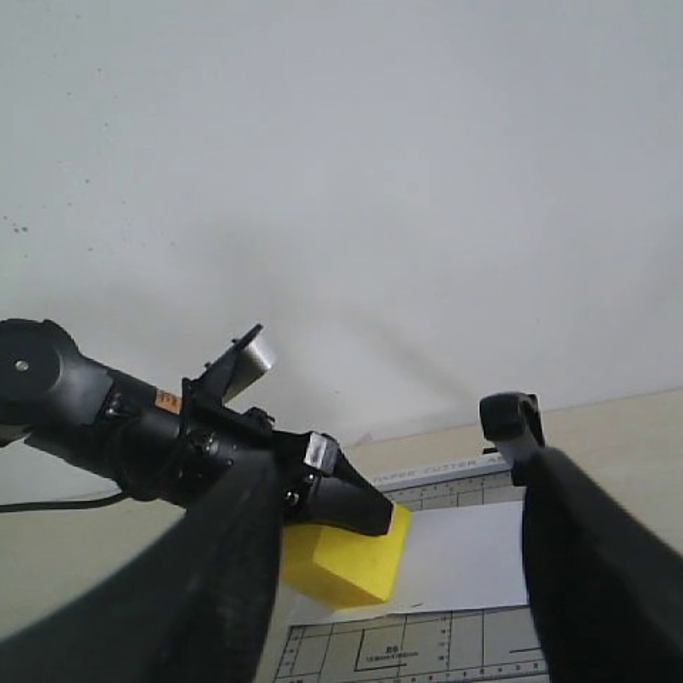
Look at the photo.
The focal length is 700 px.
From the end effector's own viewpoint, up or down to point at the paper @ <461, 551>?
Down in the wrist-cam view.
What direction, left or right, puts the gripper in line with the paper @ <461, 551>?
The paper @ <461, 551>? right.
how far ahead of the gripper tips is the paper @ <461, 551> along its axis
The paper @ <461, 551> is 31.1 centimetres ahead.
